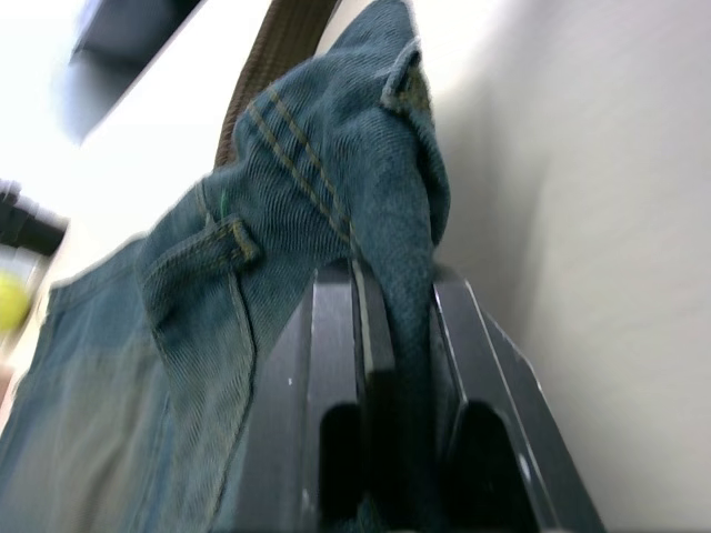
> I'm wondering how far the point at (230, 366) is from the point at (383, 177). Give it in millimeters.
Around 77 millimetres
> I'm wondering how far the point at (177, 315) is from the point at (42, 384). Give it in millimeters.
Around 267 millimetres
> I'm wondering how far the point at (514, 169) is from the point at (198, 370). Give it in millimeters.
Around 114 millimetres
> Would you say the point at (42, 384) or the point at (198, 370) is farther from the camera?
The point at (42, 384)
